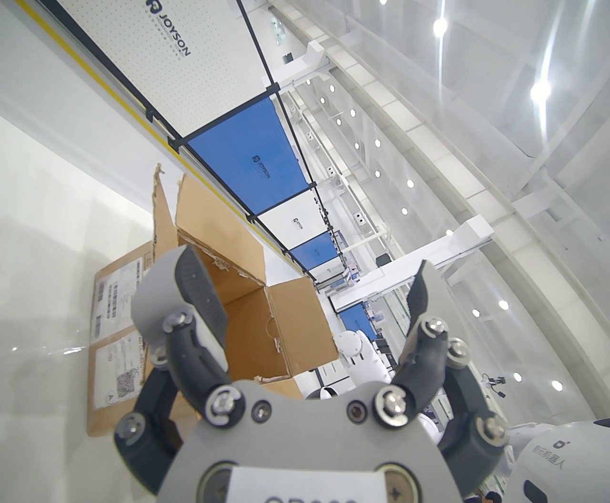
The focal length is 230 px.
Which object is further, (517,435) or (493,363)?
(493,363)

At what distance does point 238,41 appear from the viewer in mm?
1674

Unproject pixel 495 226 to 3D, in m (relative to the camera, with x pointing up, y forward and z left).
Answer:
(0.468, 4.255, -3.553)

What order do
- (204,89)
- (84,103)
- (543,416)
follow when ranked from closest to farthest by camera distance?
(84,103) → (204,89) → (543,416)

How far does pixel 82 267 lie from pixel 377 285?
19.086ft

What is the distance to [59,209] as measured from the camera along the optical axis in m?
0.339

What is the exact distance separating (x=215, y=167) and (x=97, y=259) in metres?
2.465

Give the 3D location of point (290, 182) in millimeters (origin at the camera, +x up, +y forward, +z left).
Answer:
(933, 3082, 276)

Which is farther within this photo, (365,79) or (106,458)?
(365,79)

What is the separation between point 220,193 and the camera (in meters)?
2.748

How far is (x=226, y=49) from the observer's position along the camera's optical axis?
1.691m

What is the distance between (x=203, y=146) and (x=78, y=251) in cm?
233.7

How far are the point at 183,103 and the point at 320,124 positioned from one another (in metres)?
6.341

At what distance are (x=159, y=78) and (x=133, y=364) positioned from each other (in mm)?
2296

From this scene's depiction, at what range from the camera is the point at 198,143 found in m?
2.246

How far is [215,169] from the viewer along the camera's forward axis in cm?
255.1

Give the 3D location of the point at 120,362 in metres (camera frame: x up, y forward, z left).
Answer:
(-0.139, 0.271, 0.238)

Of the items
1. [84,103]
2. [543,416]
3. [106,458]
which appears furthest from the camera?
[543,416]

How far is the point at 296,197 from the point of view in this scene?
3372 millimetres

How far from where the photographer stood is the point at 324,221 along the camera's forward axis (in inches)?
160.45

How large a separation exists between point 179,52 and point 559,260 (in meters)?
6.047

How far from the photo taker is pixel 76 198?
0.374 m

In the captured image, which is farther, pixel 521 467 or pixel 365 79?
pixel 365 79
